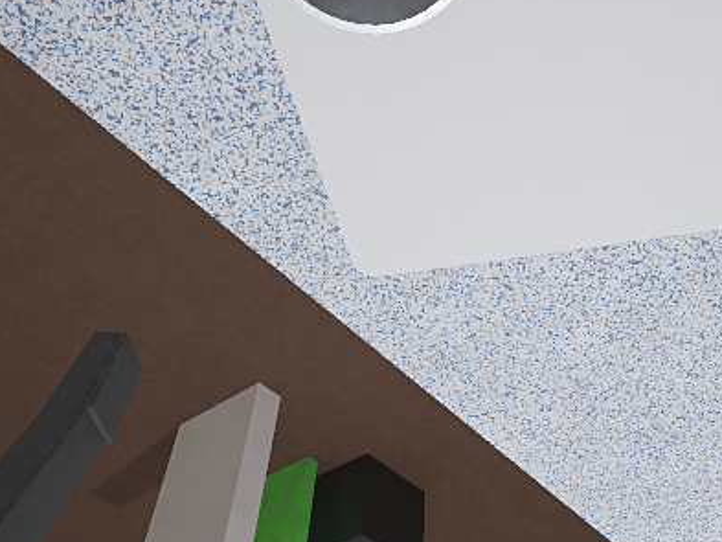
**how far is the point at (x=537, y=283) from the point at (x=280, y=67) in real life
Answer in millimetres.**
218

**is the point at (x=280, y=67) more distant from the lens than the point at (x=439, y=6)**
yes

**Is the point at (x=537, y=283) less than 1000 millimetres away from where the picture was taken?**
yes

**distance camera the point at (x=248, y=541)
Answer in millimetres.**
1737

**Does the gap between the lens and the point at (x=296, y=221) exceed 200 millimetres?**
yes

